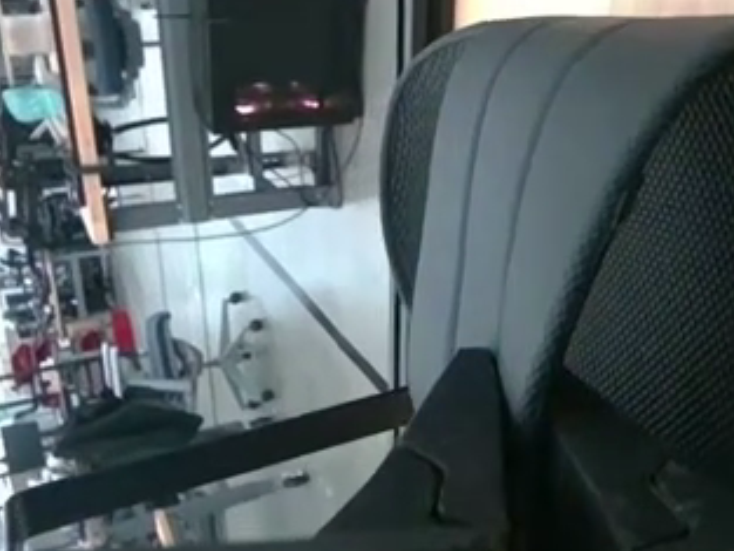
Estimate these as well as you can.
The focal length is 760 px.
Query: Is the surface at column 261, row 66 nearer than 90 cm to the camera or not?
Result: Nope.
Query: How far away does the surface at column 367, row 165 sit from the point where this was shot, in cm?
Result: 239.4 cm.
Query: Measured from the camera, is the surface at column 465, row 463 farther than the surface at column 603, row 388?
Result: Nope.
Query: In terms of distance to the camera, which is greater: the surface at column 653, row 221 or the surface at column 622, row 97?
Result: The surface at column 653, row 221.
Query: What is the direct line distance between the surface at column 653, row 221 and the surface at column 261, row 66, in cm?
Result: 221.0 cm.
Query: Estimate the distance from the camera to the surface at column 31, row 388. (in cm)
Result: 502.1 cm.
